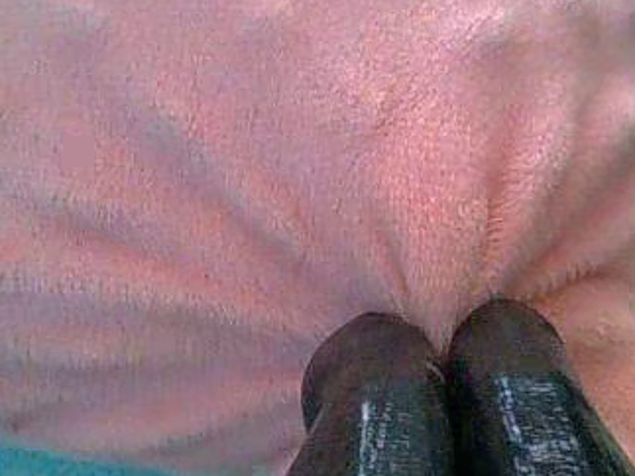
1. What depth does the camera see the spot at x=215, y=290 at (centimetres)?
10.9
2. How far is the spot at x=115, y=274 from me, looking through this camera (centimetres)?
11.3
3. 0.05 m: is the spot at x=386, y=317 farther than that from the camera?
yes
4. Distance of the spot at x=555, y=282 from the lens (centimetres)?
10.3
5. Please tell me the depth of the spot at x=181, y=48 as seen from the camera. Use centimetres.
11.4
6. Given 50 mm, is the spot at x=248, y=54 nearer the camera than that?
no
